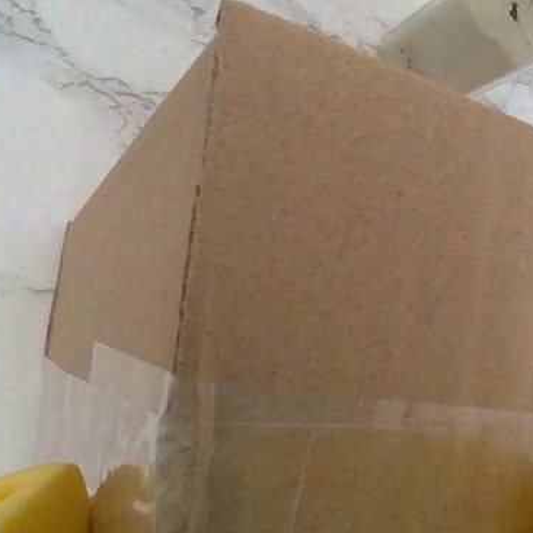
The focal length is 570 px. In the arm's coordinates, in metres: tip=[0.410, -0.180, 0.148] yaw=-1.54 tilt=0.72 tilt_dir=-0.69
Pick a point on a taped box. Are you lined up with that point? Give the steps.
Taped box: at (360, 303)
Going straight down, the gripper lands at: (311, 499)
Error right in the image ≈ -0.008 m (measured in the arm's xy plane; from this camera angle, the point appears right of the landing spot)
Error up in the image ≈ 0.032 m
Image right, in the arm's axes = (cos(yaw), sin(yaw)) = (cos(-1.54), sin(-1.54)) = (0.031, -1.000)
Image up, in the arm's axes = (-sin(yaw), cos(yaw)) = (1.000, 0.031)
Move = error right × image right + error up × image up = -0.008 × (0.031, -1.000) + 0.032 × (1.000, 0.031) = (0.032, 0.009) m
Goal = tip + move = (0.410, -0.180) + (0.032, 0.009) = (0.442, -0.171) m
Length of the move = √(0.032² + 0.009²) = 0.033 m
Lined up (within 0.02 m)? 0.033 ≥ 0.02, so no
